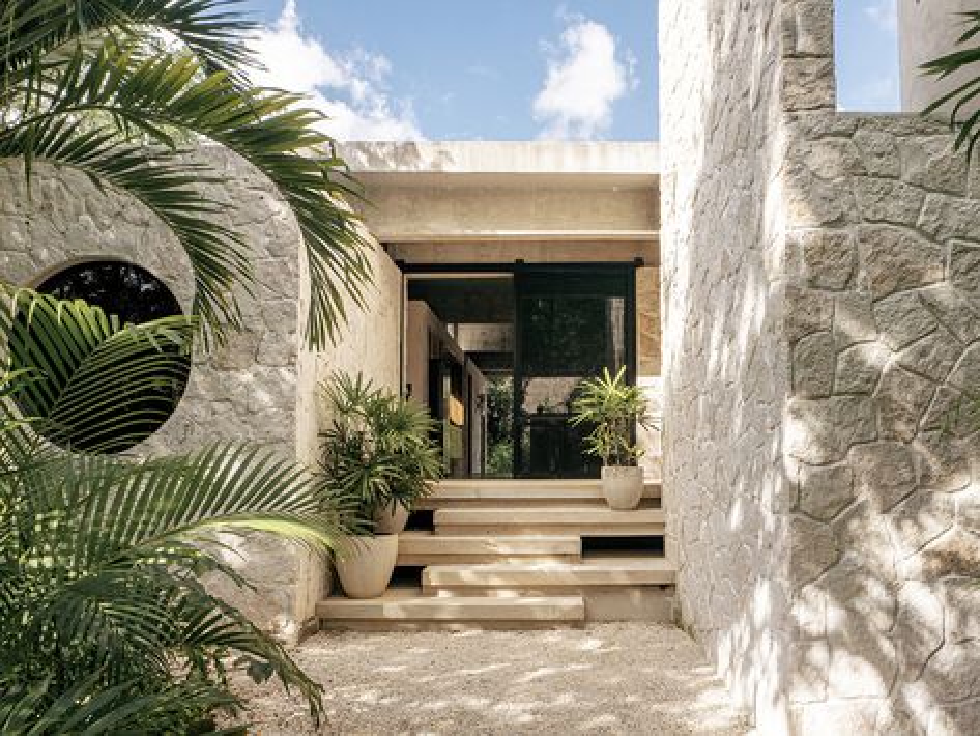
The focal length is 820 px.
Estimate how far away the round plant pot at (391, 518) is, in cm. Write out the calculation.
Edge pixels: (375, 518), (408, 518)
Real size ≈ 22.1 cm
Size in the image = 408 − 375 = 33 px
Depth = focal length × real size ÷ size in the image = 820 × 22.1 ÷ 33 = 549.2 cm
